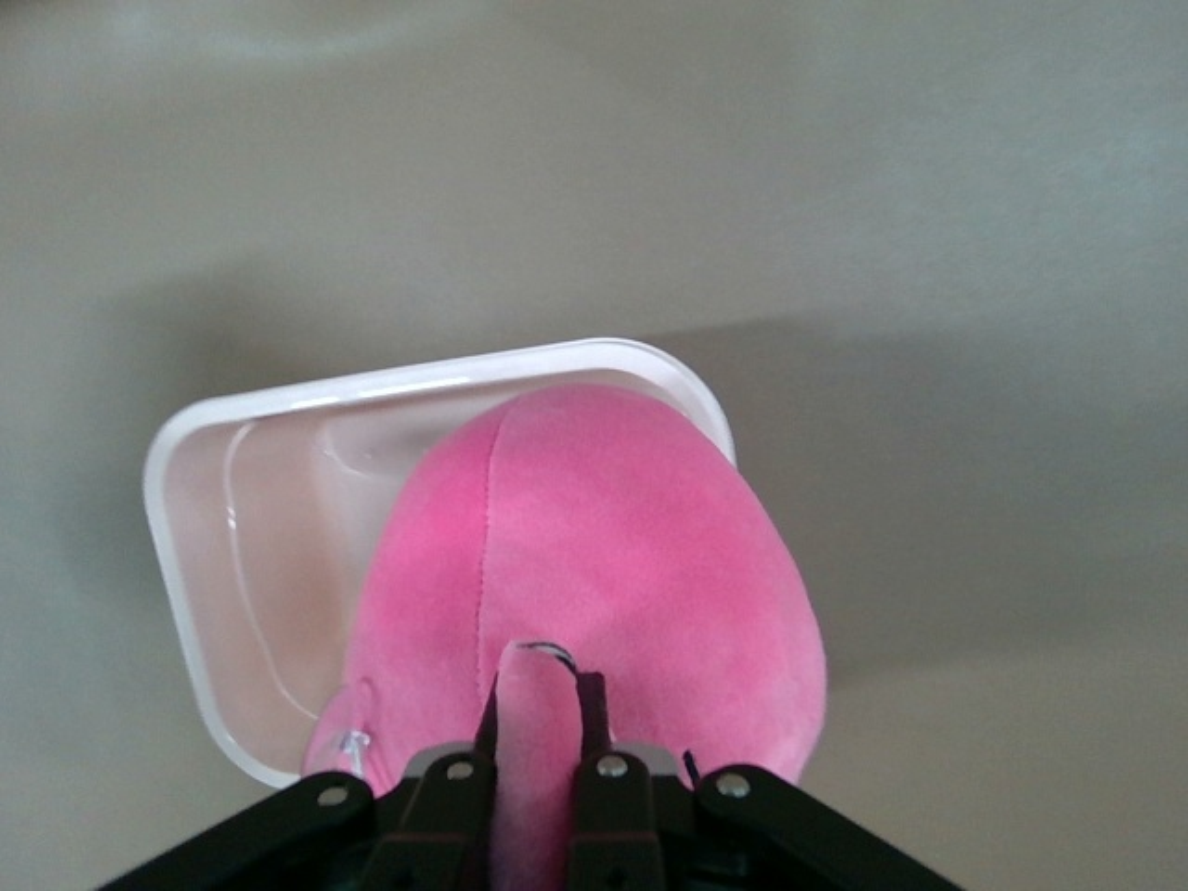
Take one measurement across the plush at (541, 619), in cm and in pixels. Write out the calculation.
True size ≈ 12.8 cm
Endpoints: (387, 525), (796, 777)
Size in the image = √((796 − 387)² + (777 − 525)²) = 480 px
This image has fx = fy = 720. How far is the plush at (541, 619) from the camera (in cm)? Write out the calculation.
Depth = focal length × true size / size in the image = 720 × 12.8 / 480 = 19.2 cm
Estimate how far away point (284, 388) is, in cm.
36.6
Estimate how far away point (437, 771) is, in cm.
11.7
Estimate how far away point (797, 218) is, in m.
0.432
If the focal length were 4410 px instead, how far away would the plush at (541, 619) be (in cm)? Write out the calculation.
Depth = focal length × true size / size in the image = 4410 × 12.8 / 480 = 117.6 cm
